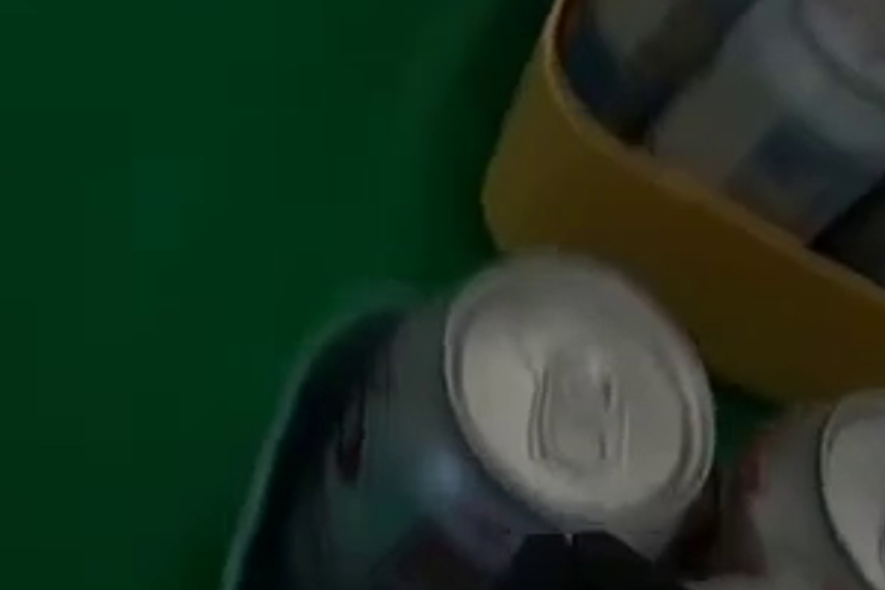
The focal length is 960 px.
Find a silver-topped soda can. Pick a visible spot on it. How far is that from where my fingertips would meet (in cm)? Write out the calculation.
Where the fingertips would meet: pixel (559, 581), depth ≈ 11.0 cm
Silver-topped soda can: pixel (526, 429), depth ≈ 17.3 cm
Ahead = object depth − fingertip depth = 17.3 − 11.0 = 6.3 cm
Right of the fingertips ≈ 0.0 cm
Down from the fingertips ≈ -1.6 cm
Distance = √(ahead² + right² + down²) = √(6.3² + 0.0² + (-1.6)²) = 6.5 cm
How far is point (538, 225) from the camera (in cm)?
32.1
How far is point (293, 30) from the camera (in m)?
0.364
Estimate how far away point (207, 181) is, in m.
0.314
